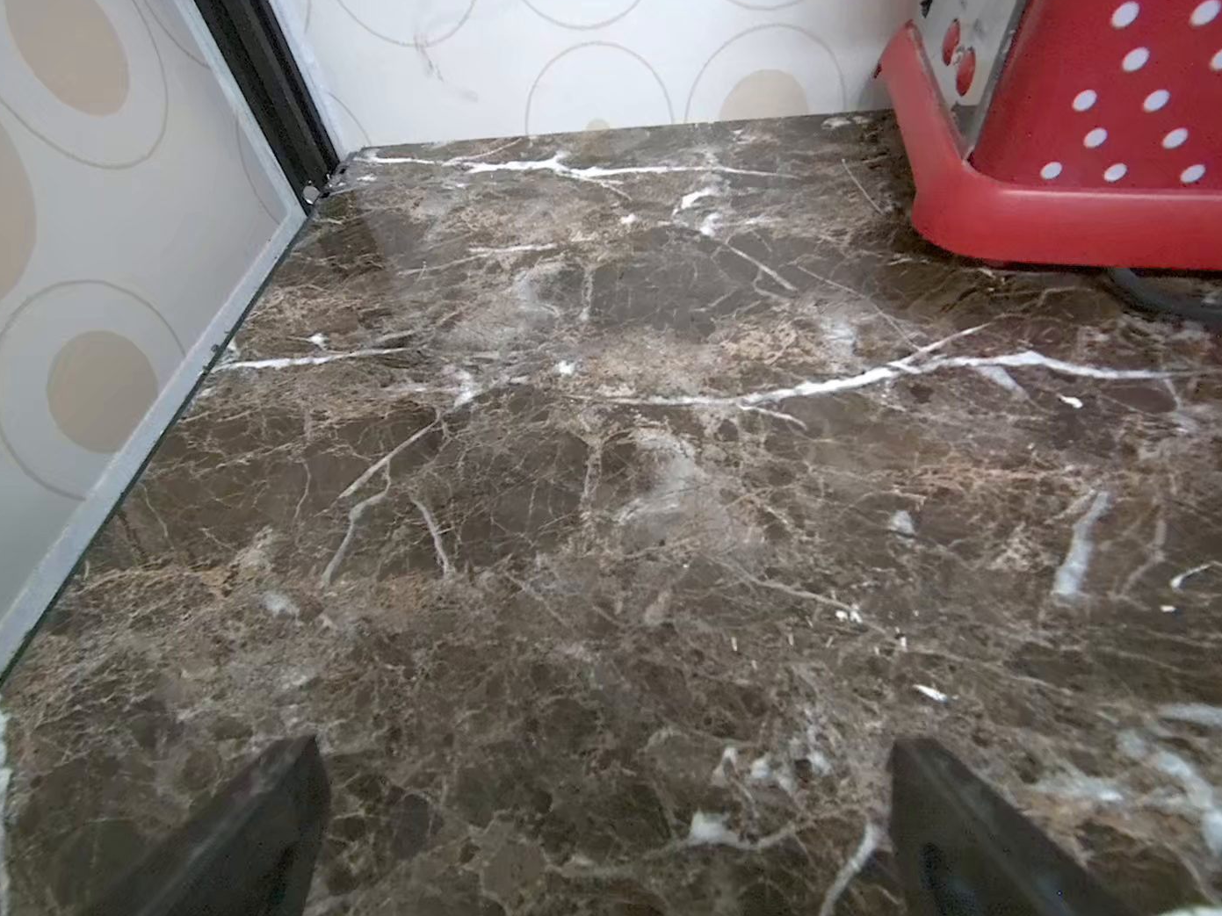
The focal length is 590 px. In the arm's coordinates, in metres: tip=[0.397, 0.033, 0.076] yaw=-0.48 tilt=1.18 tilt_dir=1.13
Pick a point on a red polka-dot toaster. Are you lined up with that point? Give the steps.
Red polka-dot toaster: pixel (1168, 83)
Going straight down, the gripper lands at: (633, 840)
Gap right in the image ≈ 0.187 m
Gap up in the image ≈ 0.180 m
Image right, in the arm's axes = (cos(yaw), sin(yaw)) = (cos(-0.48), sin(-0.48)) = (0.887, -0.462)
Image up, in the arm's axes = (-sin(yaw), cos(yaw)) = (0.462, 0.887)
Move = gap right * image right + gap up * image up = 0.187 * (0.887, -0.462) + 0.180 * (0.462, 0.887) = (0.249, 0.073) m
Goal = tip + move = (0.397, 0.033) + (0.249, 0.073) = (0.646, 0.106) m
Distance to move = sqrt(0.249^2 + 0.073^2) = 0.259 m
Lined up (within 0.02 m)? 0.259 >= 0.02, so no
